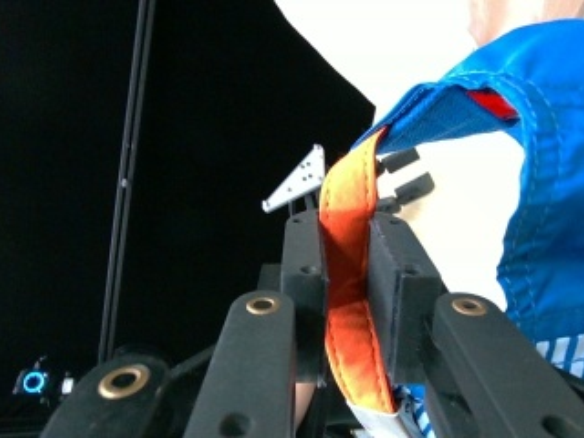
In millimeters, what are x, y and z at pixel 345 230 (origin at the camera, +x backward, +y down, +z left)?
(-127, 4, -17)

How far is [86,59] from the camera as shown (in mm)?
1084

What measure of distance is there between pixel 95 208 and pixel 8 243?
0.787ft

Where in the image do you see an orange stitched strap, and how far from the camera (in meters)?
(347, 274), 0.128 meters

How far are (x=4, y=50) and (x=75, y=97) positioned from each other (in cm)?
18.8

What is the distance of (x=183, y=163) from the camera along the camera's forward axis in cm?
119.4

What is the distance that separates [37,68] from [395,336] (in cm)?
126.3

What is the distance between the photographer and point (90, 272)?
117.8 cm

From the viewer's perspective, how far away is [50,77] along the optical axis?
1069 millimetres

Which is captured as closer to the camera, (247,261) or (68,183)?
(68,183)

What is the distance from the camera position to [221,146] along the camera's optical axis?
4.000 feet

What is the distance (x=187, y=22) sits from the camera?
1140mm

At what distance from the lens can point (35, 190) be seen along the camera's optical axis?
110.2 centimetres

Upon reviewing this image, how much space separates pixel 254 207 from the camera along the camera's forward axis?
128.6 cm

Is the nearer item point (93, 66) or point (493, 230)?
point (493, 230)

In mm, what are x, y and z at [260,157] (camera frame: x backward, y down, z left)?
(-1260, -193, 99)

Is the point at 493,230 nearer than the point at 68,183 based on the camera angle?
Yes

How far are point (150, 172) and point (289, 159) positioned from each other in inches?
16.63
